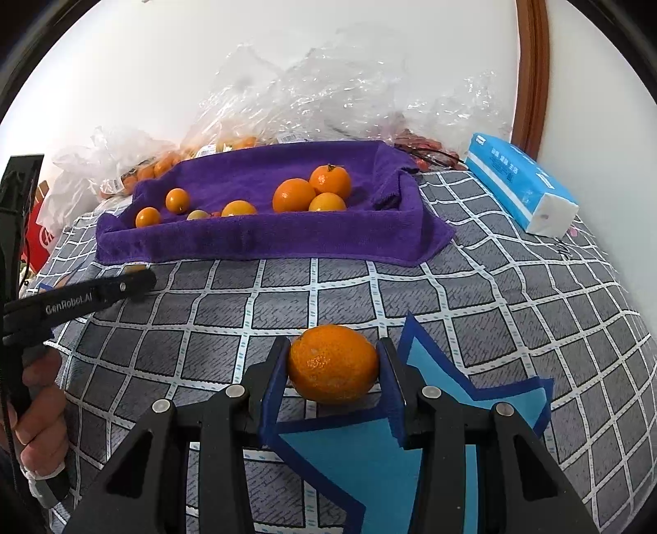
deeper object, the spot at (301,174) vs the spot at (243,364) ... the spot at (301,174)
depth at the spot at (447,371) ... 0.126 m
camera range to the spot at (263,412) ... 0.070 m
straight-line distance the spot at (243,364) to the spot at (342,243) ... 0.111 m
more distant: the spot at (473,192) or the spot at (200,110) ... the spot at (200,110)
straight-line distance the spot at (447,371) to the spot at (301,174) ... 0.285 m
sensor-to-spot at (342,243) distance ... 0.189 m
